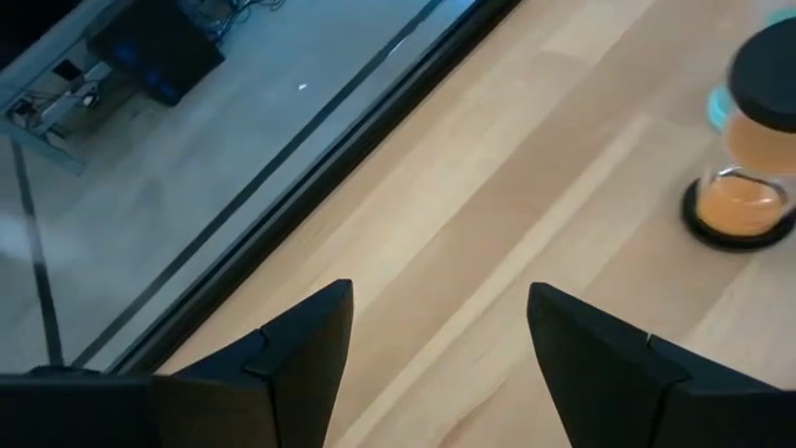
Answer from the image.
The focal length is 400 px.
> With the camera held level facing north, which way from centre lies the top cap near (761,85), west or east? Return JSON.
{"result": "east"}
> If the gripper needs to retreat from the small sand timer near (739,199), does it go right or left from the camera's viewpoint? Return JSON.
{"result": "left"}
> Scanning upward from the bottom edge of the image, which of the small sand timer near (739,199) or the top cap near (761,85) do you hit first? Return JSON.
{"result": "the small sand timer"}
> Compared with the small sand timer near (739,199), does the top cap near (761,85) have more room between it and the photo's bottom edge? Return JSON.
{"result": "yes"}
